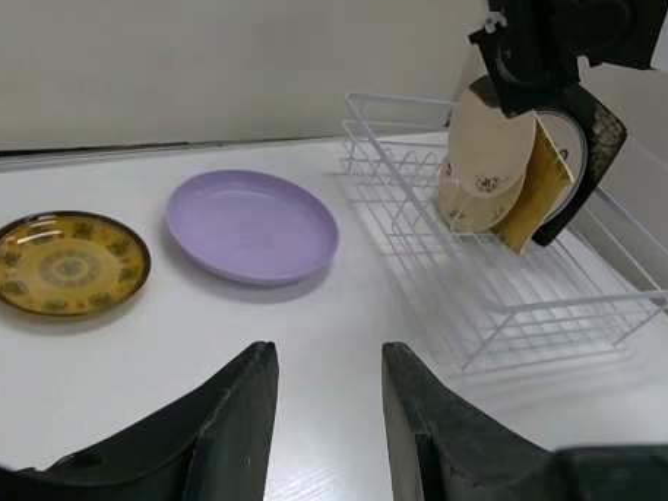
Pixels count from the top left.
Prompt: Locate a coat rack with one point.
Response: I can't answer that: there isn't a coat rack in the photo.

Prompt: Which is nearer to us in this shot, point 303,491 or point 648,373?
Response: point 303,491

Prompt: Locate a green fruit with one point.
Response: No green fruit in view, so I can't say.

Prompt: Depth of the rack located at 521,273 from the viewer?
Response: 75.9 centimetres

